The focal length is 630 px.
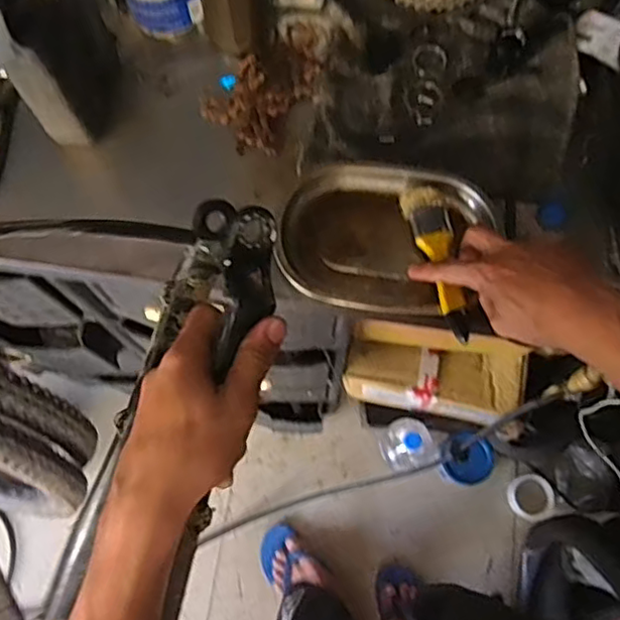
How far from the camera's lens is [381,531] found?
54.78 inches

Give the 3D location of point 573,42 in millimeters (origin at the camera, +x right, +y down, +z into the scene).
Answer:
(281, -287, 676)

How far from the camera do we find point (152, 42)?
710 millimetres

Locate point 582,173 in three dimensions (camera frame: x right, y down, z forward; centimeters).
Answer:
(28.0, -14.1, 65.9)

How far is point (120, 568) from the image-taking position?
1.094 feet

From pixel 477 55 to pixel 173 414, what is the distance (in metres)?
0.562

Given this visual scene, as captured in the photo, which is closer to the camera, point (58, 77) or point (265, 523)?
point (58, 77)

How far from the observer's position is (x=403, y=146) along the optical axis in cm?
67.7

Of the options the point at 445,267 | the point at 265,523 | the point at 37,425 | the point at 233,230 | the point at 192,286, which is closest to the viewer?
the point at 233,230

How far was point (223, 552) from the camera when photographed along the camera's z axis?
1.353m

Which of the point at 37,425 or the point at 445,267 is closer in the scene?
the point at 445,267

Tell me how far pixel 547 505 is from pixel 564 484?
0.055m

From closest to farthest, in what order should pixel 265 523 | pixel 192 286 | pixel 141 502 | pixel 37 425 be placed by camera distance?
pixel 141 502, pixel 192 286, pixel 37 425, pixel 265 523

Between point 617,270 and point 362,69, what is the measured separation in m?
0.343

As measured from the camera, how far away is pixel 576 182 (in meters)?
0.660

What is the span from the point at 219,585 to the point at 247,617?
0.276ft

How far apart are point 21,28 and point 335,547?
3.785 ft

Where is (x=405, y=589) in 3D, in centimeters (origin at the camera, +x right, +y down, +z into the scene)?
(19.1, 56.2, 132.4)

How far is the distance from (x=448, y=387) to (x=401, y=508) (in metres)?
0.486

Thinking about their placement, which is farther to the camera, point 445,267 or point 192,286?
point 445,267

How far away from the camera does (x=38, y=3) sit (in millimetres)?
549

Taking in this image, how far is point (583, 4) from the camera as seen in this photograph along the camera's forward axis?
703mm

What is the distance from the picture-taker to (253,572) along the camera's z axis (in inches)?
52.83
